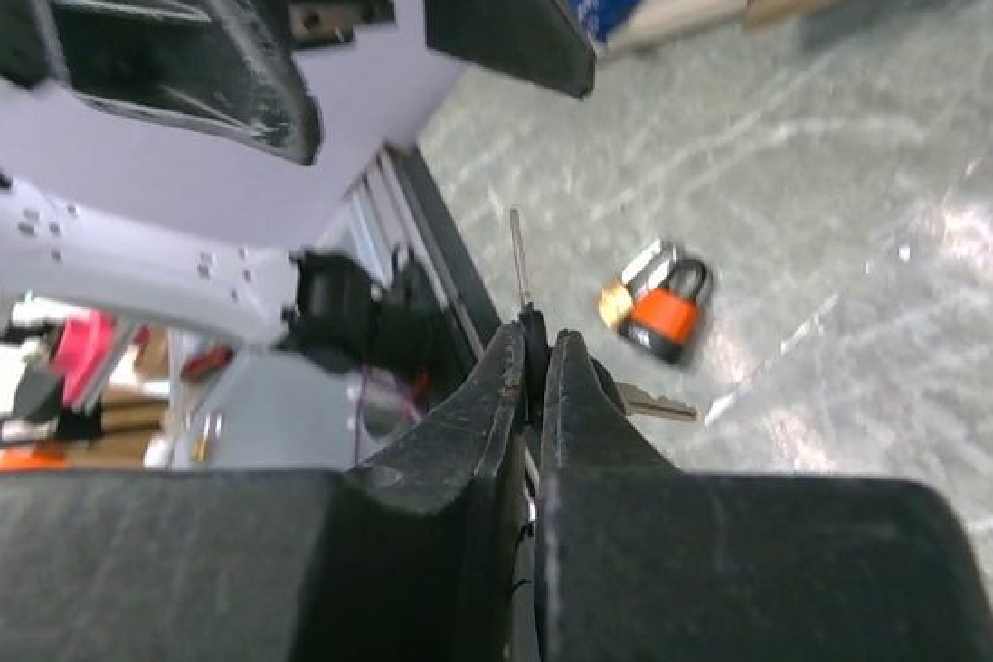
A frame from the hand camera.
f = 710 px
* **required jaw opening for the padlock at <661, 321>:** 3.7 centimetres.
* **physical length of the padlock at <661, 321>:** 6.9 centimetres.
